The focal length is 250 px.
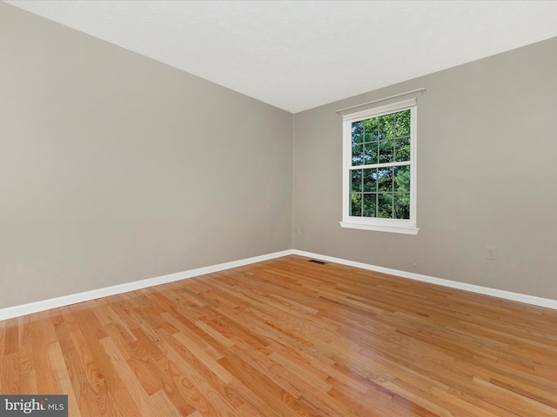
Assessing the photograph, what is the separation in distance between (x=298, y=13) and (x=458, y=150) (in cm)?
234

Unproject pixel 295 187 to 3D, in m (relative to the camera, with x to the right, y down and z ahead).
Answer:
(0.32, -0.40, 4.75)

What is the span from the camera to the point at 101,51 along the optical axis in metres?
2.60

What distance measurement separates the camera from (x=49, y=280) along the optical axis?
7.72ft

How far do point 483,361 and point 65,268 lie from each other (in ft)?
11.5

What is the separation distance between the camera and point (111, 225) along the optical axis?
270 centimetres

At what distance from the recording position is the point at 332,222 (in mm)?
4180

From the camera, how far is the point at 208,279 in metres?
3.25

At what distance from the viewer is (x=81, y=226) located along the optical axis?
8.23ft

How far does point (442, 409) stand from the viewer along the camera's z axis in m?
1.23

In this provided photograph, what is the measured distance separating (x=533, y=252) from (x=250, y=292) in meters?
2.97

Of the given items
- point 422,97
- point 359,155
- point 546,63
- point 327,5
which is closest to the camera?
point 327,5

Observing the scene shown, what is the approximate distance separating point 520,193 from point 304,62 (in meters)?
2.74

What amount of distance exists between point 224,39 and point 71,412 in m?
3.04

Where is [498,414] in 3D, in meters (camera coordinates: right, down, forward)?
(1.05, 0.99, 1.20)

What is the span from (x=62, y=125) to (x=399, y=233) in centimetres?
402

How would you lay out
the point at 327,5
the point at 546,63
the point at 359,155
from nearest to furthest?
1. the point at 327,5
2. the point at 546,63
3. the point at 359,155

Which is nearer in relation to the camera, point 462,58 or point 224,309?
point 224,309

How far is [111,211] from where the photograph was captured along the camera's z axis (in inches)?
106

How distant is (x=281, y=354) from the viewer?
5.50ft

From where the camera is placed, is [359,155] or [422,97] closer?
[422,97]

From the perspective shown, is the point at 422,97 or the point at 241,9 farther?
the point at 422,97

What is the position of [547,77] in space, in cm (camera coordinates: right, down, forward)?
(266, -129, 247)
